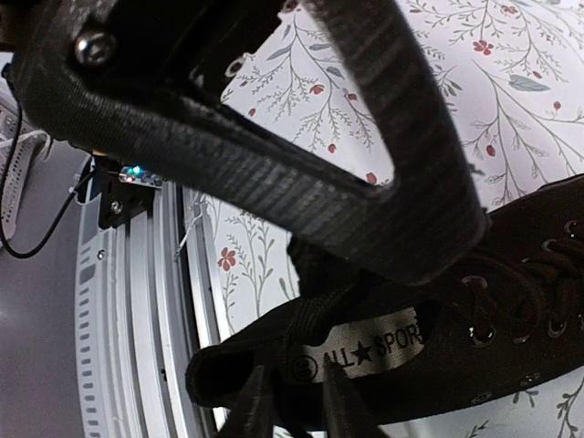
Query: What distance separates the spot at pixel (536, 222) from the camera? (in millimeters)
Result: ~107 mm
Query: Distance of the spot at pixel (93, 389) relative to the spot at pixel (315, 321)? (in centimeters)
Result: ~22.9 cm
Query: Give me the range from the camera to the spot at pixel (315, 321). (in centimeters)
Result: ~9.8 cm
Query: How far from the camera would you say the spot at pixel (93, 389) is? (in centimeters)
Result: ~19.6 cm
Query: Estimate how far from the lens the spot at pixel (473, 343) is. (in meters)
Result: ~0.079 m
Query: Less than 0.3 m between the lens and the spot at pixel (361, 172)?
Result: yes
